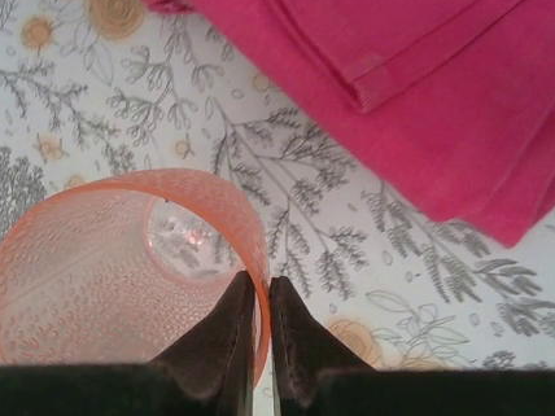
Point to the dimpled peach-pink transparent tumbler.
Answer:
(87, 287)

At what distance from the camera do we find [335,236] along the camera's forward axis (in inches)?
9.88

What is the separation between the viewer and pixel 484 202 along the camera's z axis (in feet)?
0.686

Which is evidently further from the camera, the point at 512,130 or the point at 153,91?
the point at 153,91

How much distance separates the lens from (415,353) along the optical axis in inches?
9.51

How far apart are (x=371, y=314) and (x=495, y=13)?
0.463 feet

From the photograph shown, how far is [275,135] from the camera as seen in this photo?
10.16 inches

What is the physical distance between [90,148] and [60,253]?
13.7 cm

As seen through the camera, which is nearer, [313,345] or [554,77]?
[313,345]

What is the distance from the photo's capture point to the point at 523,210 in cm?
21.2

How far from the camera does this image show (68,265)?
0.559 ft

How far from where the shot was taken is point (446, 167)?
210 millimetres

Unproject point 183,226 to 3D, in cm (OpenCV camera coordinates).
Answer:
(-4.2, 0.8, 22.6)

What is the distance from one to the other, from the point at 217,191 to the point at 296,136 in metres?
0.093

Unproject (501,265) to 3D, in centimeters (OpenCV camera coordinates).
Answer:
(10.1, 2.6, 23.0)

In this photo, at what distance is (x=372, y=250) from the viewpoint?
246 mm

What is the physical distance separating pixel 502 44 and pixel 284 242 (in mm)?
131

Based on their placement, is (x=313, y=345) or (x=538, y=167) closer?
(x=313, y=345)
